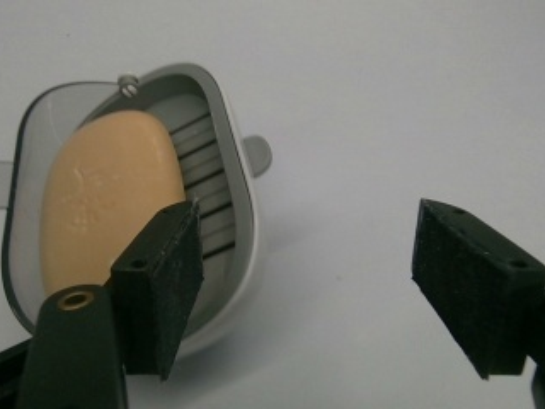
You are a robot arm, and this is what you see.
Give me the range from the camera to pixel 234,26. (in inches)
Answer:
12
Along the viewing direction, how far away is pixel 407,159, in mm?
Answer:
233
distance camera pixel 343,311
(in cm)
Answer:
17
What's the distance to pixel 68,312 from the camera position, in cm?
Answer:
6
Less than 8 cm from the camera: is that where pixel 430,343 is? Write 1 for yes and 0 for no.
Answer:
0
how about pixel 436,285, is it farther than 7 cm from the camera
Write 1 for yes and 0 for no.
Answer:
1
